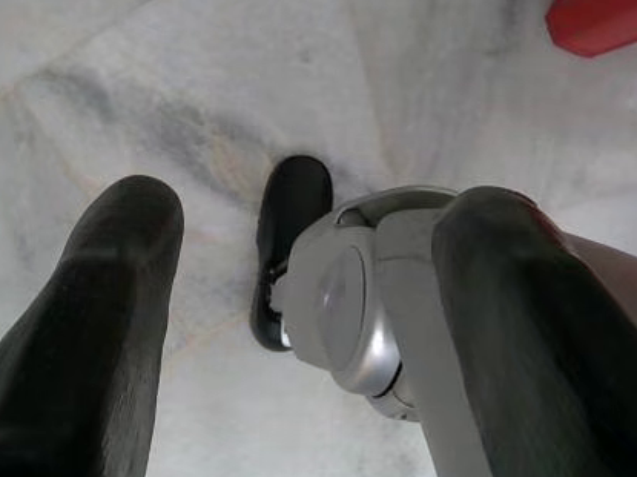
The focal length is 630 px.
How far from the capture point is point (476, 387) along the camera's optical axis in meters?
0.09

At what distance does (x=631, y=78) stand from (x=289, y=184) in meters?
0.38

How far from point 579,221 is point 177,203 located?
65.0 centimetres

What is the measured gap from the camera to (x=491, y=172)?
665 mm

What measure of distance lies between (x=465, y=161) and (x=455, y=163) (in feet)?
0.04

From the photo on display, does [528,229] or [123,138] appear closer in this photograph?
[528,229]

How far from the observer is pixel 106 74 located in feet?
2.00

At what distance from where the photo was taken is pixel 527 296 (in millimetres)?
76

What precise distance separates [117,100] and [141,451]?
0.59 meters

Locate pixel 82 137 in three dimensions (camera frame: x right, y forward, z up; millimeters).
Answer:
(-243, 614, 104)

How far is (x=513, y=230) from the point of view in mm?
90

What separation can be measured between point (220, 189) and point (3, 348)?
577mm

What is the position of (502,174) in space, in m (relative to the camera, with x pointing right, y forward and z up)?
(0.190, 0.666, 0.068)

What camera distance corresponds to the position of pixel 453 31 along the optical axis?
0.65 metres

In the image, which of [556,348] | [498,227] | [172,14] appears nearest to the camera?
[556,348]

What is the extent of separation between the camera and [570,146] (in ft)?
2.21

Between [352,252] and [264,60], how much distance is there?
0.39 m

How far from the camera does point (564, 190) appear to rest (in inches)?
26.66

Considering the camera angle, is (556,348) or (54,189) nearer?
(556,348)

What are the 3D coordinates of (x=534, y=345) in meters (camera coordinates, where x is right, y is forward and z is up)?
(0.024, 0.073, -0.012)

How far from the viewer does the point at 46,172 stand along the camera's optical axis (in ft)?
2.01

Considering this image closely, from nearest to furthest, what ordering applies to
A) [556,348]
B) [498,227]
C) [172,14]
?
[556,348]
[498,227]
[172,14]

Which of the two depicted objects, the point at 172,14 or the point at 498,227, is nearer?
the point at 498,227
